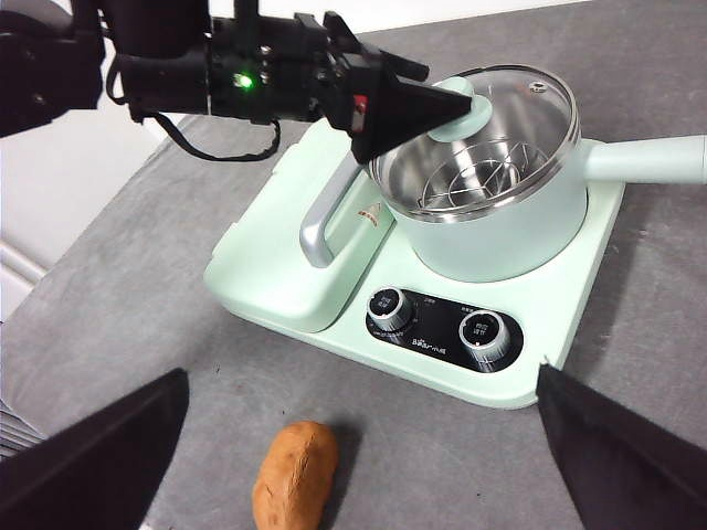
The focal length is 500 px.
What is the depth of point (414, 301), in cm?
41.9
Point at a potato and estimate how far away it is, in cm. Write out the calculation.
Location: (293, 485)
Edges: (260, 466), (329, 490)
Span in pixels = √((329 − 260)² + (490 − 466)²) = 73 px
Physical span ≈ 5.8 cm
Distance from the camera = focal length × physical span ÷ span in pixels = 500 × 5.8 ÷ 73 = 39.7 cm
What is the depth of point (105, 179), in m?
1.517
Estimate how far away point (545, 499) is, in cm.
34.5
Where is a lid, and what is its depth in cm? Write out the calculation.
Location: (433, 181)
Edges: (413, 217), (556, 76)
Span in pixels = √((556 − 413)² + (217 − 76)²) = 201 px
Physical span ≈ 14.8 cm
Distance from the camera = focal length × physical span ÷ span in pixels = 500 × 14.8 ÷ 201 = 36.8 cm
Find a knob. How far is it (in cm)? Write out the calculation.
Location: (389, 306)
Edges: (374, 293), (404, 324)
Span in pixels = √((404 − 374)² + (324 − 293)²) = 43 px
Physical span ≈ 3.6 cm
Distance from the camera = focal length × physical span ÷ span in pixels = 500 × 3.6 ÷ 43 = 41.9 cm
